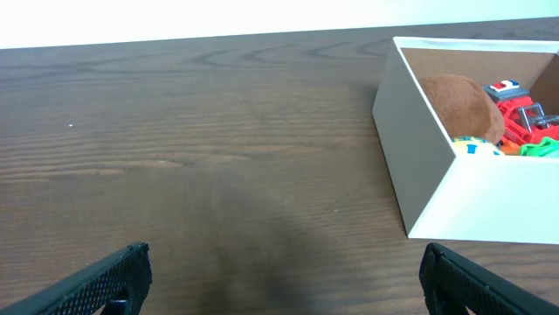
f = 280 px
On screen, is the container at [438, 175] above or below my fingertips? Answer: Above
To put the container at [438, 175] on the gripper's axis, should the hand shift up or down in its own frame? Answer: Down
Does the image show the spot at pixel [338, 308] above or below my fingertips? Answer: Below
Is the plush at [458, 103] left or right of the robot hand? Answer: Right
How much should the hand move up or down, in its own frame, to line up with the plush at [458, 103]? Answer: Up: 0.2 inches
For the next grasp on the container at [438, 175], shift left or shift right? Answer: Right
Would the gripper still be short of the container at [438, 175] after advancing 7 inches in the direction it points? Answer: No
